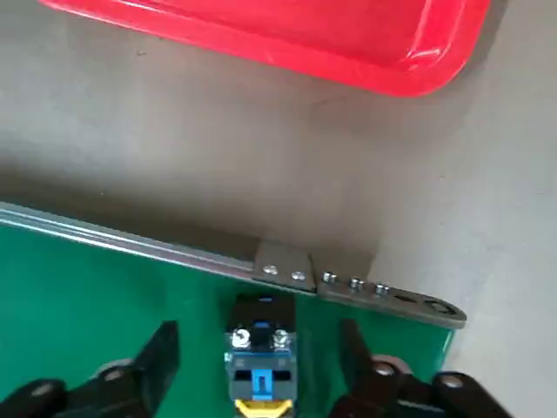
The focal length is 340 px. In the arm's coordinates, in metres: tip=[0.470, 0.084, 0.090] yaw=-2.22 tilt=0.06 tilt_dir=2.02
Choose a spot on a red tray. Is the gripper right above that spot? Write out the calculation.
Red tray: pixel (392, 47)
Where the gripper would land: (261, 328)
Gap right in the picture ≈ 0.077 m
Gap up in the picture ≈ 0.143 m
Picture right, in the arm's axes = (cos(yaw), sin(yaw)) = (cos(-2.22), sin(-2.22)) = (-0.605, -0.797)
Picture up, in the arm's axes = (-sin(yaw), cos(yaw)) = (0.797, -0.605)
Move = gap right × picture right + gap up × picture up = 0.077 × (-0.605, -0.797) + 0.143 × (0.797, -0.605) = (0.067, -0.148) m
Goal = tip + move = (0.470, 0.084) + (0.067, -0.148) = (0.537, -0.064) m
Length of the move = √(0.067² + (-0.148)²) = 0.162 m
Lined up (within 0.02 m)? 0.162 ≥ 0.02, so no
